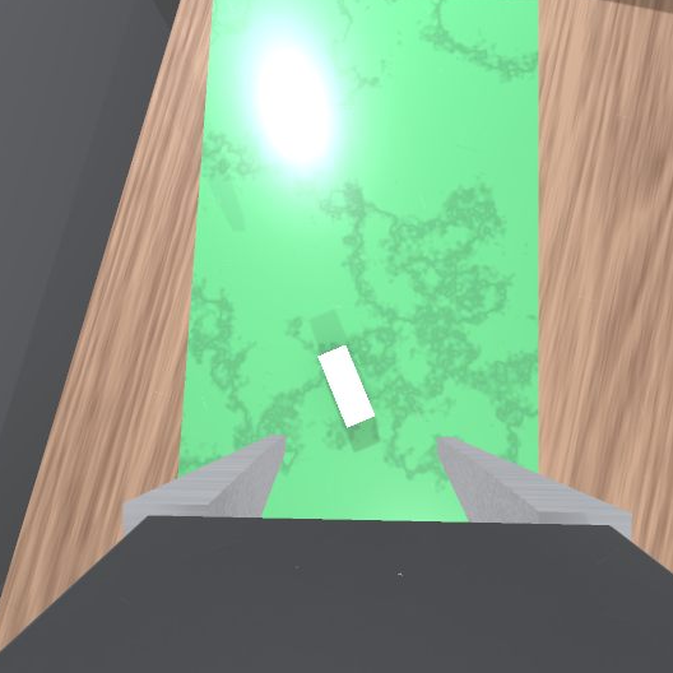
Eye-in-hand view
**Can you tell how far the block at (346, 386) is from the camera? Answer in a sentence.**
It's 7.9 inches away.

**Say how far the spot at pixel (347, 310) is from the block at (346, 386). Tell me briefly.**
Approximately 2.4 inches.

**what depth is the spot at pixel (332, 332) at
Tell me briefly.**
Looks like 8.7 inches.

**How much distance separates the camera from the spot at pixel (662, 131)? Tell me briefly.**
About 8.3 inches.

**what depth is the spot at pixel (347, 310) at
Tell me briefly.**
About 8.7 inches from the camera.

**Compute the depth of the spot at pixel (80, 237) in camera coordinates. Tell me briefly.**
Estimated at 19.7 inches.

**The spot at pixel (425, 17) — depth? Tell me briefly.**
Around 8.8 inches.

